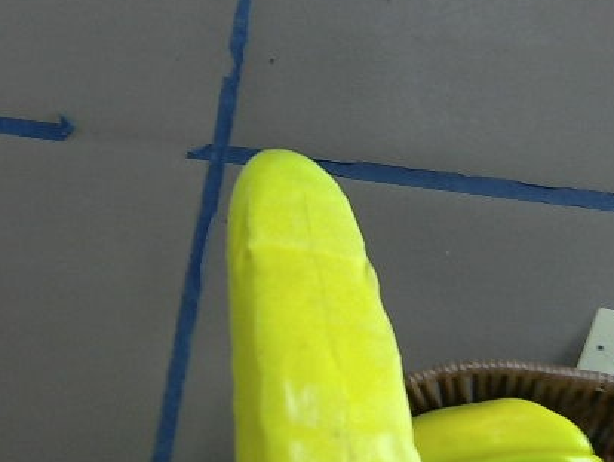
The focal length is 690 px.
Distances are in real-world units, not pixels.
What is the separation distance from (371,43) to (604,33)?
0.407ft

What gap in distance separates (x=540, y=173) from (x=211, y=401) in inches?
8.26

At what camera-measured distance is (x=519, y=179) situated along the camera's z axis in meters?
0.371

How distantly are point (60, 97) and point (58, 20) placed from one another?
0.050 m

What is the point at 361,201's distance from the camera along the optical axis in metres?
0.372

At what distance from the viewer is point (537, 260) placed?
1.184 feet

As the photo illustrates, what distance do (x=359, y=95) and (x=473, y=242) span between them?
0.102m

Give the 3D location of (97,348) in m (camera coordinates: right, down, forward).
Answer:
(-0.113, 0.063, 0.362)

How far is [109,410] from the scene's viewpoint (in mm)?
354

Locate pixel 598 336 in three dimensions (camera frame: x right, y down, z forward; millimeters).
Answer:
(144, 52, 348)

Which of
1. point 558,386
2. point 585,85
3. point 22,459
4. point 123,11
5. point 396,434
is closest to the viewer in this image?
point 396,434

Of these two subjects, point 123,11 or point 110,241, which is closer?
point 110,241

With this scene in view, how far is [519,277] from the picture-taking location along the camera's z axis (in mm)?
359

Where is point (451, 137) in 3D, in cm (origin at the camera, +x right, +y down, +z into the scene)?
(7.7, -5.0, 37.8)

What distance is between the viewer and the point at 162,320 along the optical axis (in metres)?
0.363

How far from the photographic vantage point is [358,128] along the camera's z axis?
1.252 ft

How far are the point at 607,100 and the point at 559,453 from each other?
7.79 inches

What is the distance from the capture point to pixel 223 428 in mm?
349

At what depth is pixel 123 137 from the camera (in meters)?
0.388

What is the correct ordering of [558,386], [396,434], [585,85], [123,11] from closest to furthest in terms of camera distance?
[396,434], [558,386], [585,85], [123,11]

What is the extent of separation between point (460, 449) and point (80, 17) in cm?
31.9

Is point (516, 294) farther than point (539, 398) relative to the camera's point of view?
Yes
